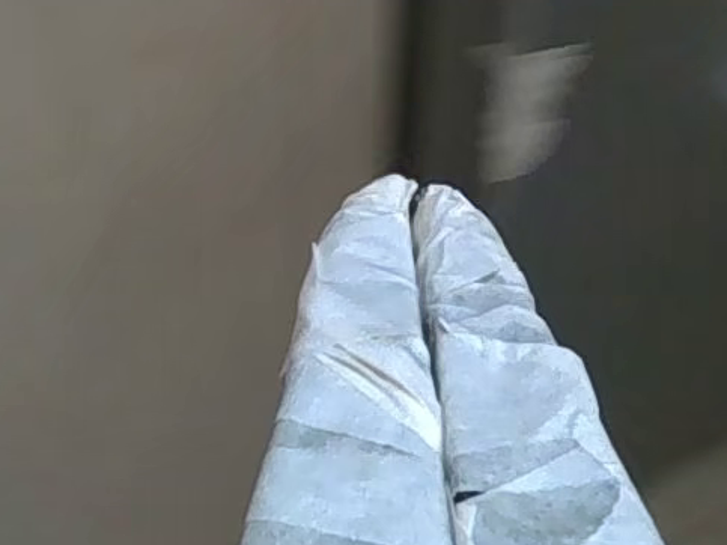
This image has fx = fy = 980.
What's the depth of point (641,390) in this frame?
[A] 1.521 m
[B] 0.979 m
[B]
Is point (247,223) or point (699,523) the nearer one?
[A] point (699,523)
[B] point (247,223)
[B]
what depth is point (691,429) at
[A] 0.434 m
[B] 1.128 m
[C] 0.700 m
[B]
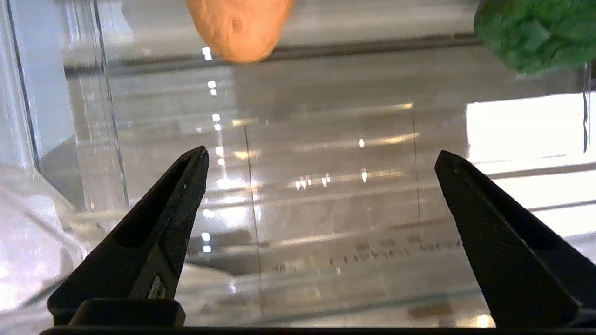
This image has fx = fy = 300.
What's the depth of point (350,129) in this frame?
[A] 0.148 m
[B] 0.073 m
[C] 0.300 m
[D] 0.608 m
[C]
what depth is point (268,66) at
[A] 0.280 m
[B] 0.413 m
[A]
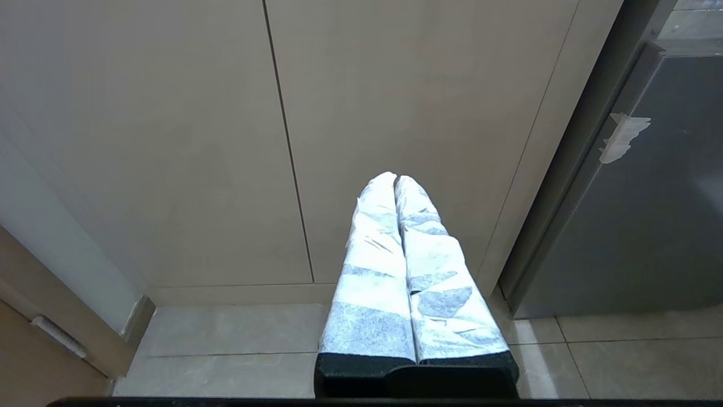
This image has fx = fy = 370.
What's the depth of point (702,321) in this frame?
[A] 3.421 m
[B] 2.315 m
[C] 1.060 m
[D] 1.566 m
[C]
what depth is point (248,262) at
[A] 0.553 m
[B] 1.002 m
[B]
